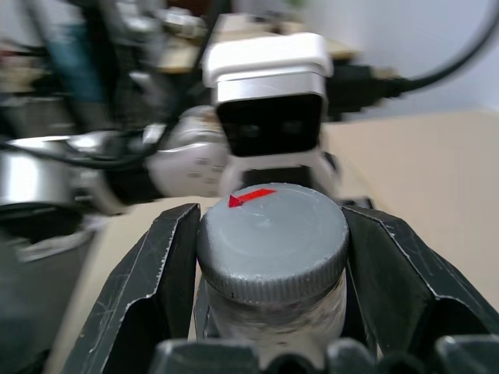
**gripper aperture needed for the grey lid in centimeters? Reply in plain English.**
The grey lid: about 4.3 centimetres.

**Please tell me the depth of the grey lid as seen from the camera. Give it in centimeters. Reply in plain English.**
It's about 8.6 centimetres away.

